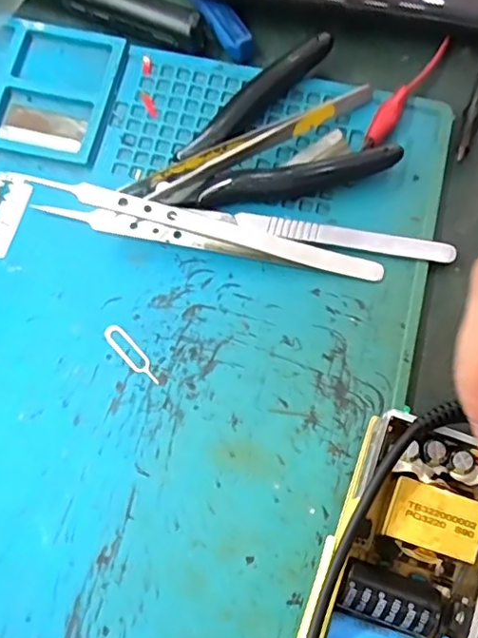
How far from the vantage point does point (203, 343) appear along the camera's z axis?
0.241 meters

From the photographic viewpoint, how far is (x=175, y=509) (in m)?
0.214

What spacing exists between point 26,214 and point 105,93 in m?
0.070

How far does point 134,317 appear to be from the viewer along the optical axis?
0.249m

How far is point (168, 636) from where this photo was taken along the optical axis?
0.195m

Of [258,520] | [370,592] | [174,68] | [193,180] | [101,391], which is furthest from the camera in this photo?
[174,68]

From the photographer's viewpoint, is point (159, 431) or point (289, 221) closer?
point (159, 431)

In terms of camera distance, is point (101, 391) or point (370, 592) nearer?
point (370, 592)

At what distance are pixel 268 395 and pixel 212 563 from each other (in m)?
0.072

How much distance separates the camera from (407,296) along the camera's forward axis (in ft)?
0.783

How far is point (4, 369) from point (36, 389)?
17 millimetres

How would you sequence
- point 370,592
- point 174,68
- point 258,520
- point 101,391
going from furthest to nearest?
point 174,68, point 101,391, point 258,520, point 370,592

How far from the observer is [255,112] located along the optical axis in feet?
0.931

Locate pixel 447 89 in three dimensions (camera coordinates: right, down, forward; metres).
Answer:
(0.102, -0.107, 0.277)

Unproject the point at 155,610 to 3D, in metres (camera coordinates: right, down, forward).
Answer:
(-0.033, 0.113, 0.199)

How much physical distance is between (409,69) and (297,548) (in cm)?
23.7

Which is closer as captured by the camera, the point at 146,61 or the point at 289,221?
the point at 289,221

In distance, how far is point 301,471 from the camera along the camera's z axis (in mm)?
214

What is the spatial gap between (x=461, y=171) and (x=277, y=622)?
8.51 inches

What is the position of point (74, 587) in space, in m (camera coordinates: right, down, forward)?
(-0.064, 0.105, 0.206)

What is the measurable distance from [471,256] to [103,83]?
7.51 inches

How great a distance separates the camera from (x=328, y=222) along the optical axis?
0.257m

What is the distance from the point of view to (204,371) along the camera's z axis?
235 millimetres
